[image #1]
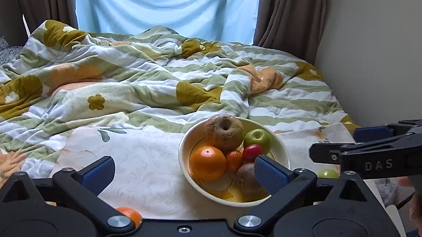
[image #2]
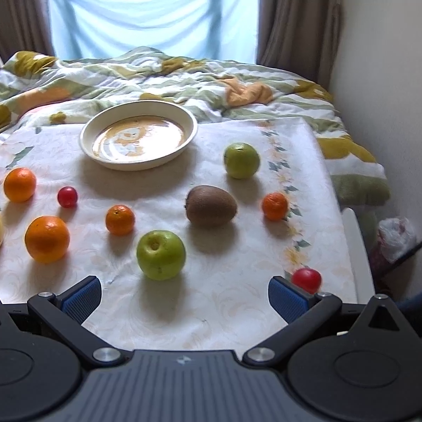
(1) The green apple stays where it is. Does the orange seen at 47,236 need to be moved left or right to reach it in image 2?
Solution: right
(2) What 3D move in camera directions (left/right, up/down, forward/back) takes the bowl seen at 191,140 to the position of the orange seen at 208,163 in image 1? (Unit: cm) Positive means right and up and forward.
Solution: [2.2, -2.4, -7.5]
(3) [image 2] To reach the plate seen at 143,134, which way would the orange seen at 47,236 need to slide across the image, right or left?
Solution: right
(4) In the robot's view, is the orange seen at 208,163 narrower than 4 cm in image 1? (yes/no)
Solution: No.
